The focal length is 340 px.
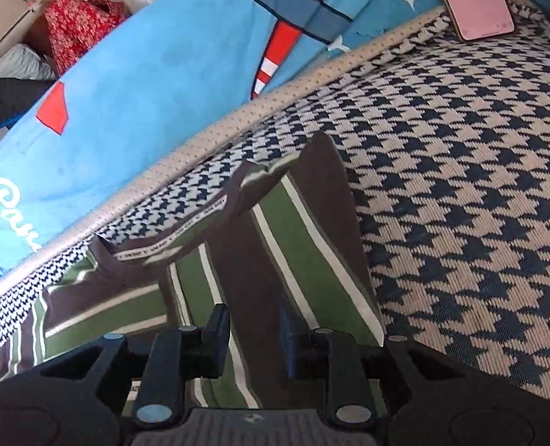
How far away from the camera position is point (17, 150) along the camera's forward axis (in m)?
0.357

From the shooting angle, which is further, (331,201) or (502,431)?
(331,201)

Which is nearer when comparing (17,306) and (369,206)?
(369,206)

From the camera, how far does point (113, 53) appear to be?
1.020 feet

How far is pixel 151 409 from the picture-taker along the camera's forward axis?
5.5cm

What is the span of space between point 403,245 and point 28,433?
0.577 ft

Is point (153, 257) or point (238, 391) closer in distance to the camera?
point (238, 391)

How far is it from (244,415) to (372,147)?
0.207 m

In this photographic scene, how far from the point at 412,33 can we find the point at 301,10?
0.368 ft

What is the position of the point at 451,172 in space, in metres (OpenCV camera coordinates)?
(0.106, -0.030, 0.182)

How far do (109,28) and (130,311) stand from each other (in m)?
1.174

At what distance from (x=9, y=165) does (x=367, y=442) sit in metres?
0.514

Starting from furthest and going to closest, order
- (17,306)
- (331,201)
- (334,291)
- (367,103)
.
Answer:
(17,306)
(367,103)
(331,201)
(334,291)

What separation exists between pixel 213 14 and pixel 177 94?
0.095 metres

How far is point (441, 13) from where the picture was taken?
270 millimetres

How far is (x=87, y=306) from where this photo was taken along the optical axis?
0.271 meters

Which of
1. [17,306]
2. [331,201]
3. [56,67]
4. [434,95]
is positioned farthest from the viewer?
[56,67]

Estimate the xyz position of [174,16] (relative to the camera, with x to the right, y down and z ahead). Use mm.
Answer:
(-100, -216, 294)

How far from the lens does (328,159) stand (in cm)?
20.7

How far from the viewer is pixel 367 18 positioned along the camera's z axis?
29.2 centimetres

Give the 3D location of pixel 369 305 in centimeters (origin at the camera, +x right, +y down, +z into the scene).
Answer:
(4.3, 3.7, 14.6)

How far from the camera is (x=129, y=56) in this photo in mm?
312

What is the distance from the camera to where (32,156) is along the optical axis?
0.362 m
